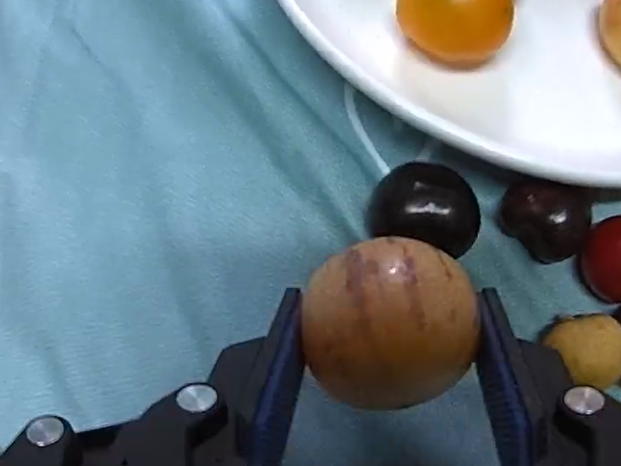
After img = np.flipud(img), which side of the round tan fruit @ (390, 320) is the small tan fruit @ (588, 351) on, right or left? right
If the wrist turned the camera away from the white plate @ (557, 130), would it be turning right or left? left
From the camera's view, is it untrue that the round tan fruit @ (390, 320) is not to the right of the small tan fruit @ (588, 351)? no
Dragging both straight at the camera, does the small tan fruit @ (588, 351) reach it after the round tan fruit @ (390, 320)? yes
